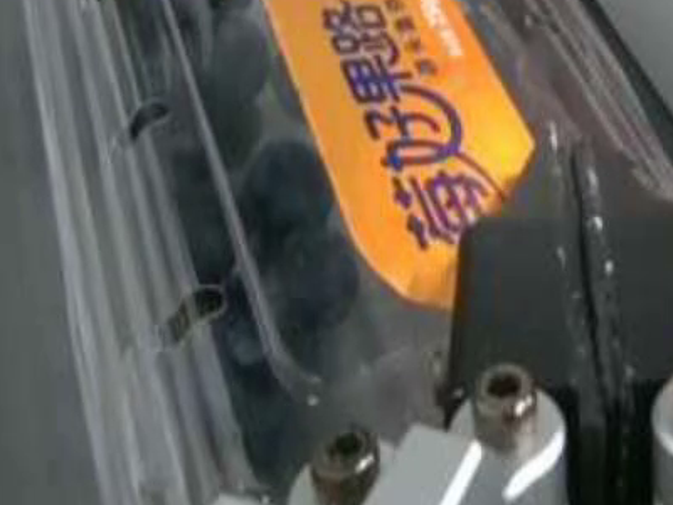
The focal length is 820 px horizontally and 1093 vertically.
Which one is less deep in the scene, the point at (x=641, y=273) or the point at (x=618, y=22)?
the point at (x=641, y=273)
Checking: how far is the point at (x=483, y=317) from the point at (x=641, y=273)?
~2.4 centimeters
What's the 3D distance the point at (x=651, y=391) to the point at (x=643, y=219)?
~3.0 centimeters
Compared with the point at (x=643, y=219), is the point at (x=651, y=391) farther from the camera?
no
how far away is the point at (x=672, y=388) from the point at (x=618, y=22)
~20.3 centimeters
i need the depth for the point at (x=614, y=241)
~11.9 centimeters
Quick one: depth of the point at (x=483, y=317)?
~11.2 centimeters
